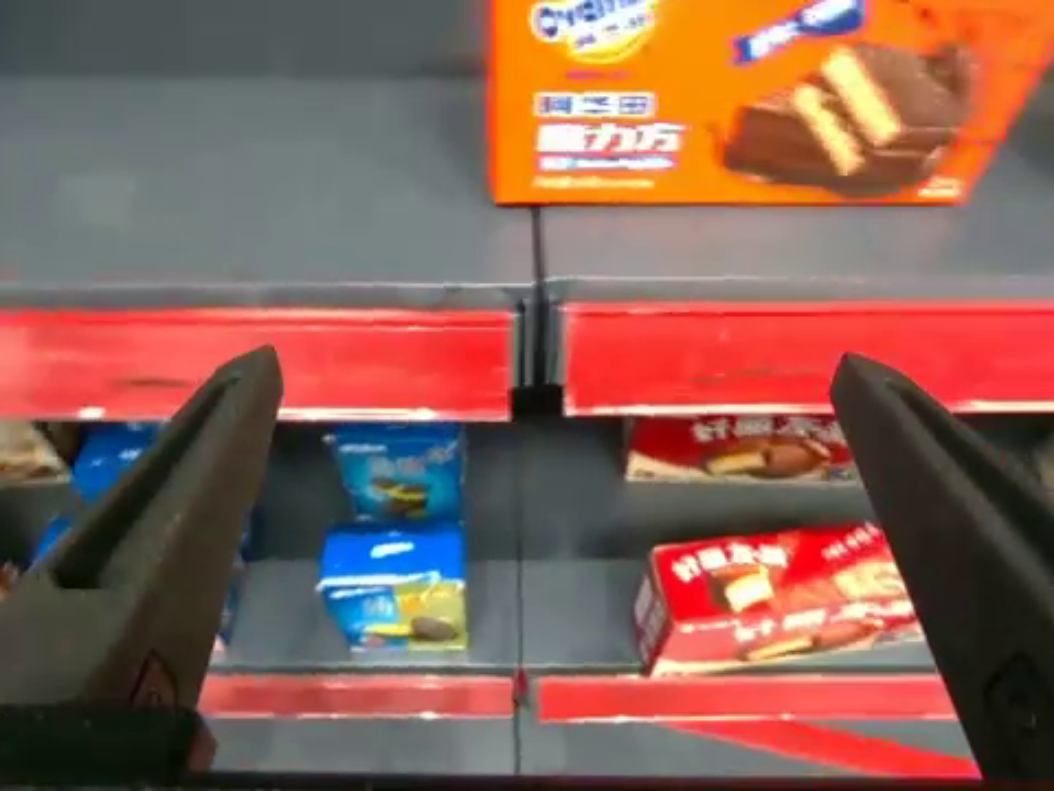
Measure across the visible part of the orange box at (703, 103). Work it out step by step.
True size ≈ 18.0 cm
Opposite edges: (486, 103), (1024, 103)
Size in the image = 1024 - 486 = 538 px
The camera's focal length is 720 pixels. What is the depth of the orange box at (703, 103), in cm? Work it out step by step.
Depth = focal length * true size / size in the image = 720 * 18.0 / 538 = 24.1 cm
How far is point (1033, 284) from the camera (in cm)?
25.0
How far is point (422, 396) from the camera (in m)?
0.259
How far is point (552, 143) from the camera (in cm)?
25.1
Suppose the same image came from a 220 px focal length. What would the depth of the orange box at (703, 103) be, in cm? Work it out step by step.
Depth = focal length * true size / size in the image = 220 * 18.0 / 538 = 7.4 cm
